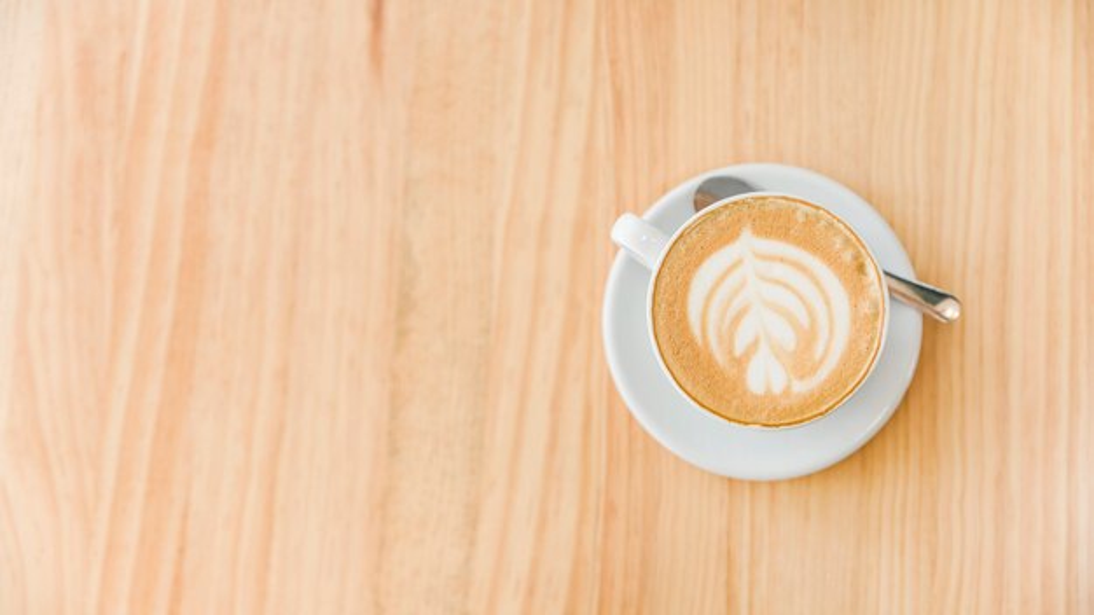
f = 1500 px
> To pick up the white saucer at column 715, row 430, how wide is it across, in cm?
14.6
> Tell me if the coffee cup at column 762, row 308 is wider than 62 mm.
yes
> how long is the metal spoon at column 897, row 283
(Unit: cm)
12.9
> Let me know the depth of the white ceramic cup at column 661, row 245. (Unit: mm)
679
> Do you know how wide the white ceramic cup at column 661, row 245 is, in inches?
3.9
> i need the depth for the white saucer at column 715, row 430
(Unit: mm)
697
